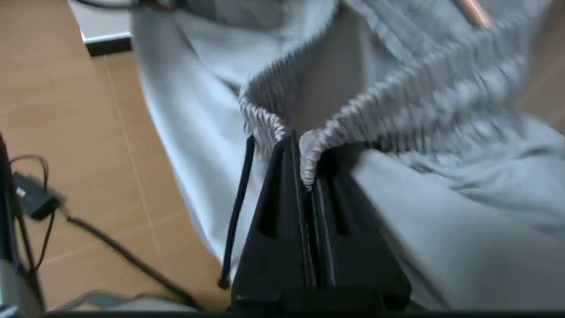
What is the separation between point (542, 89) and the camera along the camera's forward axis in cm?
57.1

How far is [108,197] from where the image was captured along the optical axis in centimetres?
111.4

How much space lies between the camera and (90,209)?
3.553 ft

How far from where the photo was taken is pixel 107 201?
1.105 m
